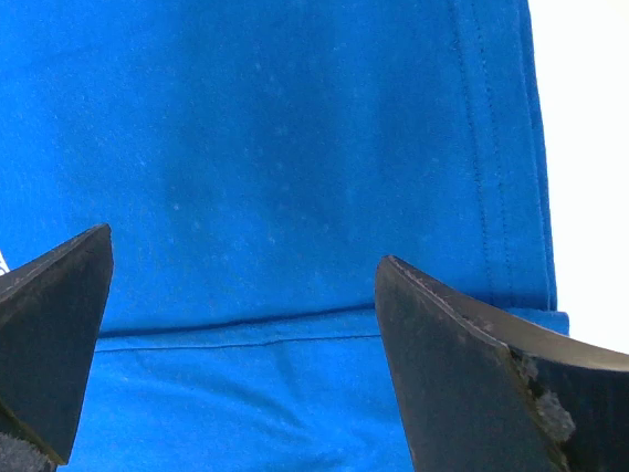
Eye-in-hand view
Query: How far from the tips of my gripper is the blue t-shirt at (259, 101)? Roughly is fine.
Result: around 6 centimeters
